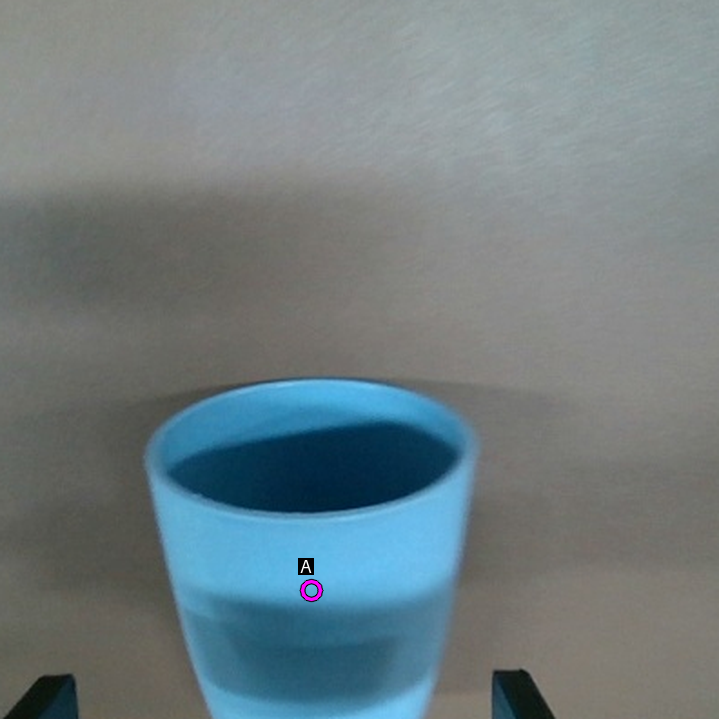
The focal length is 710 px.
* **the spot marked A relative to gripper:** 6 mm right, 23 mm up, 1 mm back.
